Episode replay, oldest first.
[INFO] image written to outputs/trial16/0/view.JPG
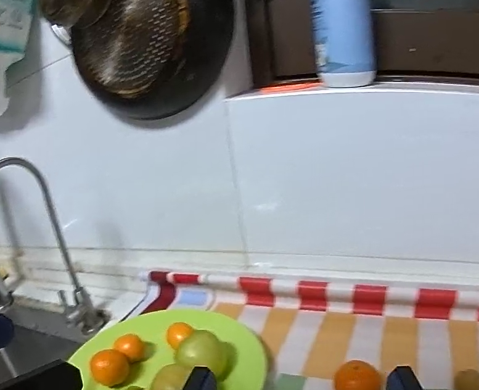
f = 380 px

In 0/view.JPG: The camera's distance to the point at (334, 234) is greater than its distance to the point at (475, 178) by eight centimetres.
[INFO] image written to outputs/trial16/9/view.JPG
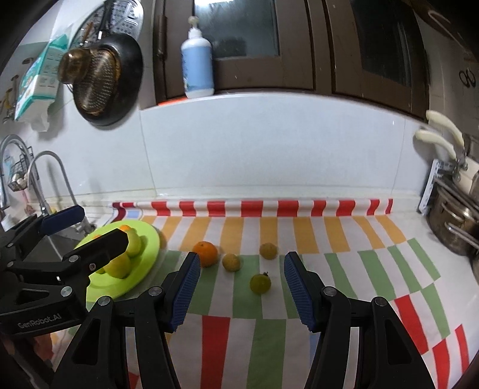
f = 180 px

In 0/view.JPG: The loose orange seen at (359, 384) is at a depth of twenty-seven centimetres.
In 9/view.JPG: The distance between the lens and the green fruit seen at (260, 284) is twenty-two centimetres.
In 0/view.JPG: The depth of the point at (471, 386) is twenty-four centimetres.
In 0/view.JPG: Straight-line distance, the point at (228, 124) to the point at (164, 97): eight centimetres.
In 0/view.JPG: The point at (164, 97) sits forty-one centimetres from the camera.
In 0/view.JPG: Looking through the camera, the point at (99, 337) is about forty centimetres away.
